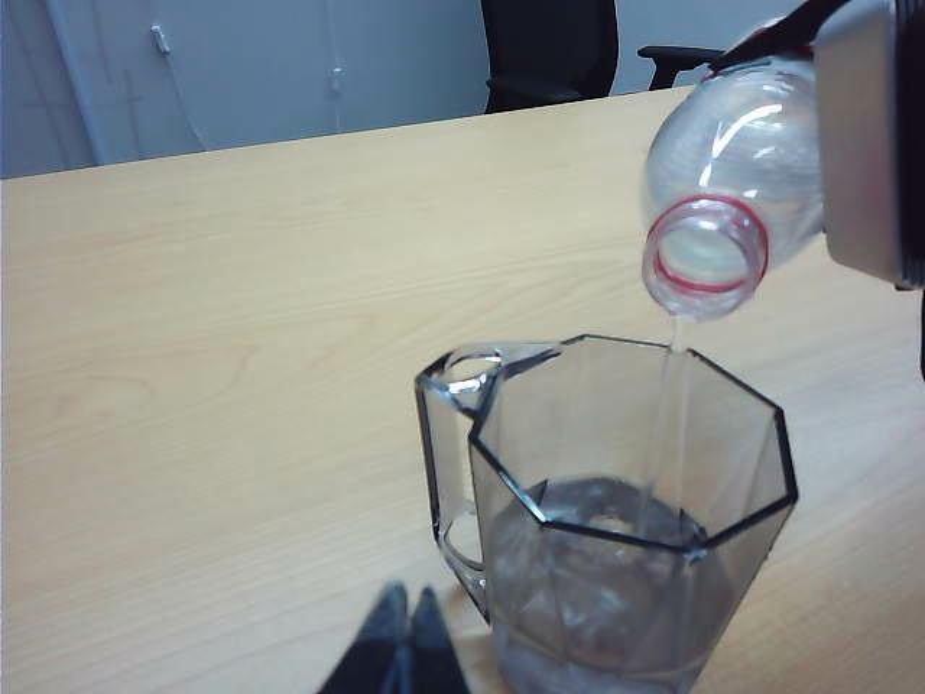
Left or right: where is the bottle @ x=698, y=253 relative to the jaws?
Right.
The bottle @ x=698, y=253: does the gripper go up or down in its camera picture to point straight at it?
Up.
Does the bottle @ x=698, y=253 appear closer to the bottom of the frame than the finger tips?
No.
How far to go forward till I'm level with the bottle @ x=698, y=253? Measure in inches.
About 4.3 inches.
